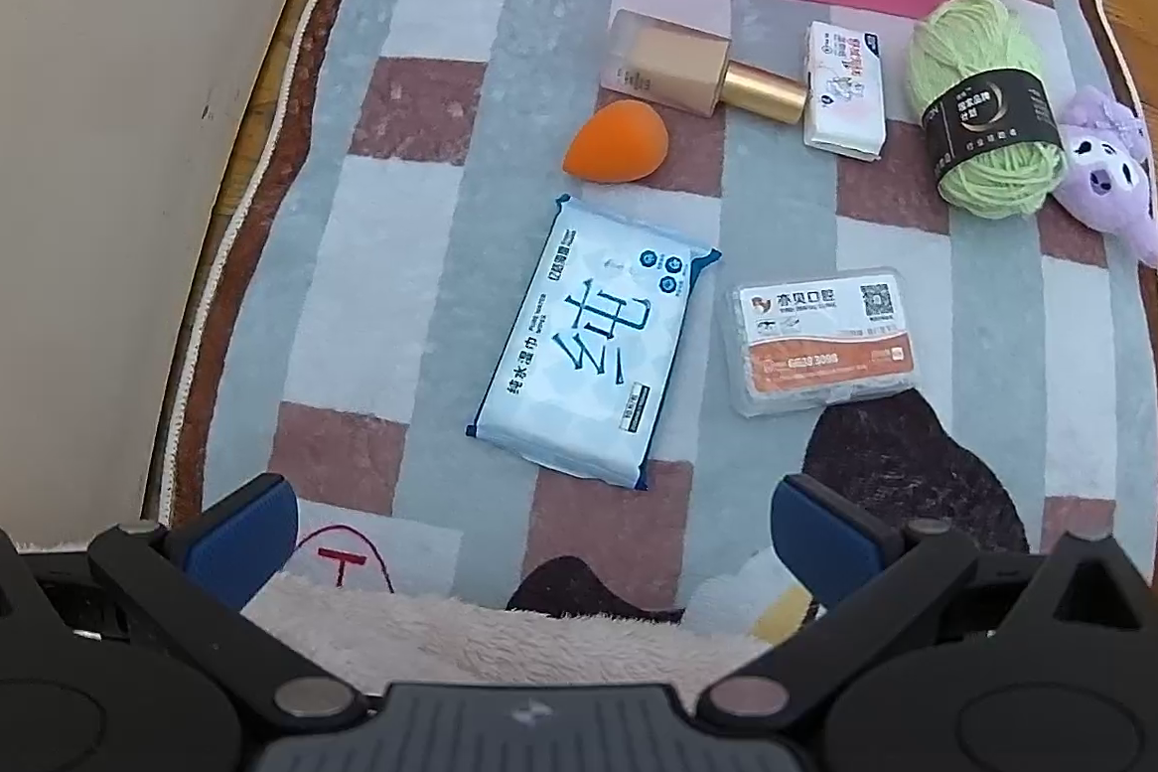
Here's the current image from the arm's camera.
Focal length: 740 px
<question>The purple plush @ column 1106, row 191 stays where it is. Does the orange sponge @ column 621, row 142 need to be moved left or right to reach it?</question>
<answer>Right.</answer>
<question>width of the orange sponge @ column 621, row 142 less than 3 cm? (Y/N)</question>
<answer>N.</answer>
